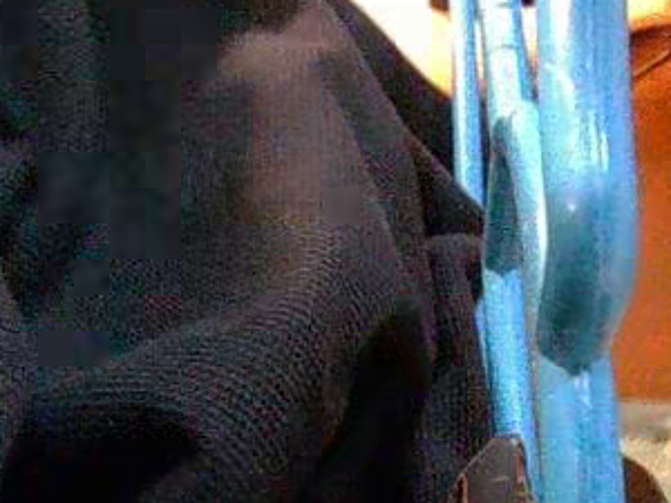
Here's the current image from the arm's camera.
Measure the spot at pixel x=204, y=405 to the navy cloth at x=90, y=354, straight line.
1.6 centimetres.
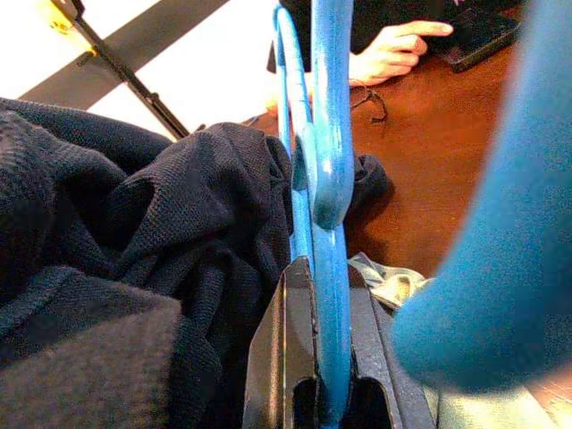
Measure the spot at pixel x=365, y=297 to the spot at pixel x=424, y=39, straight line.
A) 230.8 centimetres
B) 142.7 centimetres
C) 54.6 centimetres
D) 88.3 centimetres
C
